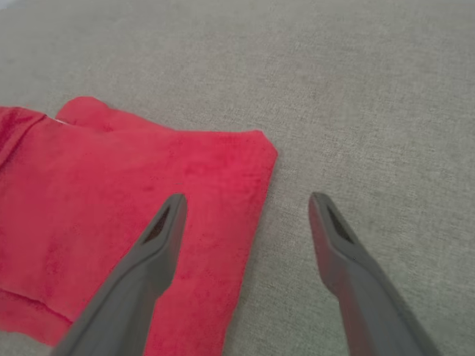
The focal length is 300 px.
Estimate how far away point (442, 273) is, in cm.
15.2
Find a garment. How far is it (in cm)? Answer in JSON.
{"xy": [82, 212], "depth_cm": 17.0}
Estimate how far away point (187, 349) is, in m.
0.14
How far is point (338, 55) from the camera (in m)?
0.25
